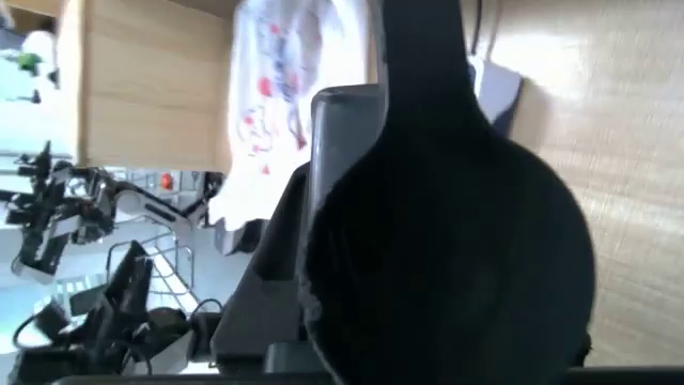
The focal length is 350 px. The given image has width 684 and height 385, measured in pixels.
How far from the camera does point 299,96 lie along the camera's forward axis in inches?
20.43

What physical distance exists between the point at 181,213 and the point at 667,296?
2.27 meters

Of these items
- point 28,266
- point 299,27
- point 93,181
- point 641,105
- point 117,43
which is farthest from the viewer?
point 93,181

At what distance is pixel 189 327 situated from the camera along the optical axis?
0.57m

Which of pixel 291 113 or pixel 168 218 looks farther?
pixel 168 218

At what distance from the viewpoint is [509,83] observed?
294mm

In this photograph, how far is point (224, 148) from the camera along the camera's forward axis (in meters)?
0.78

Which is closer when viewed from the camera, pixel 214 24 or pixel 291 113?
pixel 291 113

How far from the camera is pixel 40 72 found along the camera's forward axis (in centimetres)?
146.8

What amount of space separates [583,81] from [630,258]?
0.458ft

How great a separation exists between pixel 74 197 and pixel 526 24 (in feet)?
6.42

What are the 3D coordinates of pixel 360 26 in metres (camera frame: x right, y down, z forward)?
(0.020, -0.176, 0.371)

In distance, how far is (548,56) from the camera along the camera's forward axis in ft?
0.97

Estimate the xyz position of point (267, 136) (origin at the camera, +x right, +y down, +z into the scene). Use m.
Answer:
(-0.112, -0.082, 0.527)

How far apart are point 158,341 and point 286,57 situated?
48.2cm

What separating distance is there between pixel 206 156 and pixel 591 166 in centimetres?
75.9

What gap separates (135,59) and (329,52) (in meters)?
0.44

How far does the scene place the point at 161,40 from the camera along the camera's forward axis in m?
0.70

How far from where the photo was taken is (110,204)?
5.489 feet

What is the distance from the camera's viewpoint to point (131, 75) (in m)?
0.69

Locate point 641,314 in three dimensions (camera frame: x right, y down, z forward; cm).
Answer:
(21.3, 8.8, 24.5)

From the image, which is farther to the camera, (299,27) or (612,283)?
(299,27)

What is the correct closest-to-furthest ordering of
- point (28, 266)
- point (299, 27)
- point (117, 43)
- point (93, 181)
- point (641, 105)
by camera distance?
point (641, 105), point (299, 27), point (117, 43), point (28, 266), point (93, 181)
